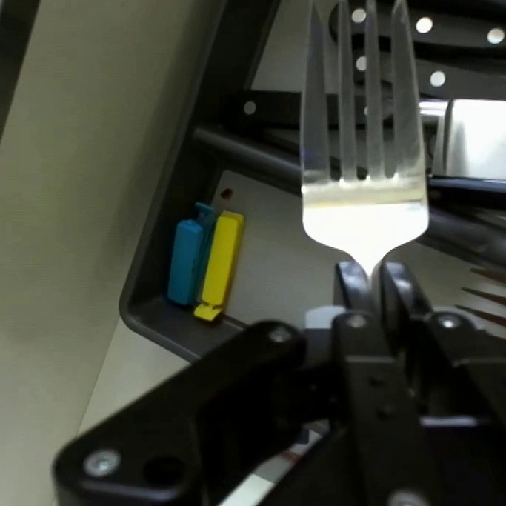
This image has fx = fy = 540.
To set a cup at the far right of the pair in the image, next to which object should it go, the silver fork at <364, 212> or the blue clip at <195, 229>?
Answer:
the silver fork
If the two were slid sideways, each keeping its distance from the camera, until they overlapped in the picture, which of the blue clip at <195, 229> or the silver fork at <364, 212> would be on top?
Answer:
the silver fork
If you stood in front of the camera facing into its lens, which hand would be on the side of the silver fork at <364, 212>: left or right?
Answer:
left
